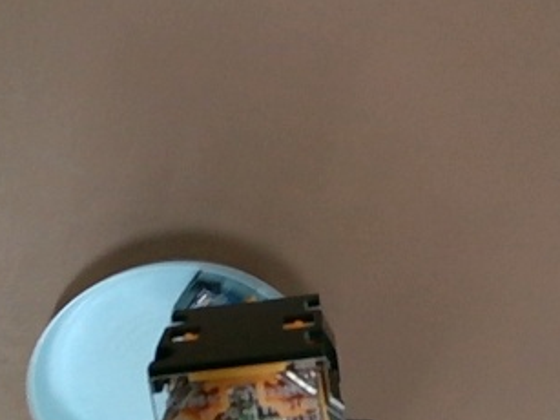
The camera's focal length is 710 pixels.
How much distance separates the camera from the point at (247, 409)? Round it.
approximately 13 cm

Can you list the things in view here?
A light blue plate and a black device with orange parts are in view over a plain brown surface.

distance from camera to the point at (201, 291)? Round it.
approximately 44 cm

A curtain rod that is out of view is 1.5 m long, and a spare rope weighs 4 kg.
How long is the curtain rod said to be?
The curtain rod is said to be 1.5 m long.

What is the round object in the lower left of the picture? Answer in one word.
Plate

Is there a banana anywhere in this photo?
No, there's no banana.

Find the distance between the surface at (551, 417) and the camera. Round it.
approximately 54 cm

